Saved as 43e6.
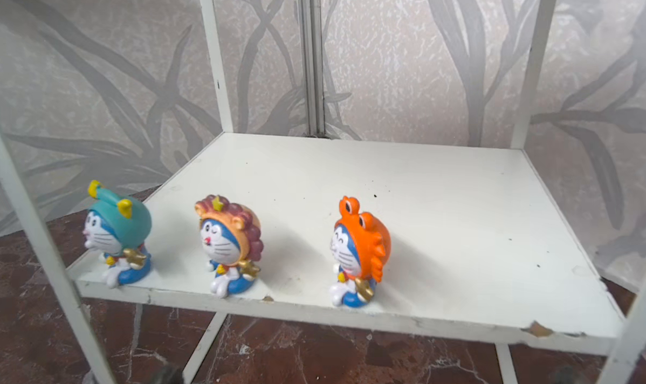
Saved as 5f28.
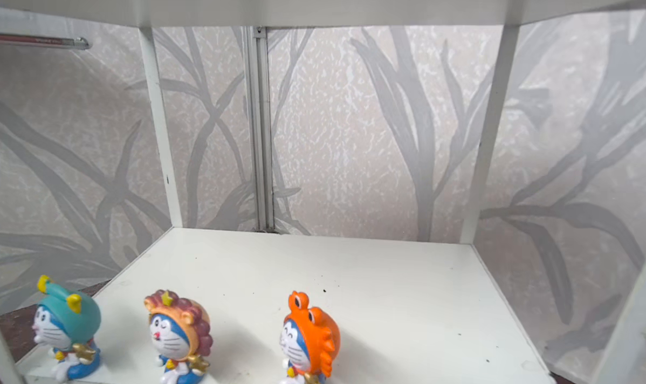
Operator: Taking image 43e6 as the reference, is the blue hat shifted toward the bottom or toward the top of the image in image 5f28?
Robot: toward the bottom
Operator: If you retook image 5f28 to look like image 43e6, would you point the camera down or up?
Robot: down
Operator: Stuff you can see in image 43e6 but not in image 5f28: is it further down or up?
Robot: down
